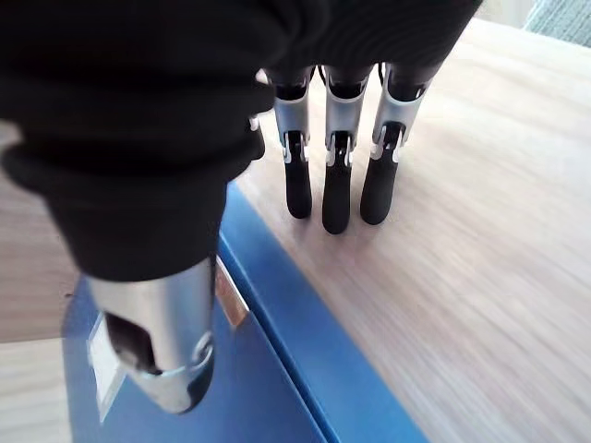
[request] How far away from the viewer does the point at (293, 149) sit? Use a full sentence.
[reply] The point at (293, 149) appears at a camera distance of 14.4 centimeters.
[request] How far away from the viewer does the point at (155, 315) sit? Use a full sentence.
[reply] The point at (155, 315) appears at a camera distance of 6.6 centimeters.
[request] How far away from the viewer does the point at (344, 129) sit? Use a full sentence.
[reply] The point at (344, 129) appears at a camera distance of 13.0 centimeters.
[request] How far away from the viewer does the point at (19, 36) sit? Use a full sentence.
[reply] The point at (19, 36) appears at a camera distance of 4.0 centimeters.
[request] How far away from the viewer does the point at (368, 311) sit? Use a full sentence.
[reply] The point at (368, 311) appears at a camera distance of 12.8 centimeters.
[request] How far away from the viewer does the point at (185, 48) sit? Use a full sentence.
[reply] The point at (185, 48) appears at a camera distance of 4.4 centimeters.
[request] Can you tell how far the point at (377, 347) is from the camera? Use a full sentence.
[reply] Looking through the camera, the point at (377, 347) is about 12.0 centimeters away.
[request] how far between the point at (293, 149) and the point at (377, 347)
Use a full sentence.
[reply] The distance of the point at (293, 149) from the point at (377, 347) is about 9.8 centimeters.
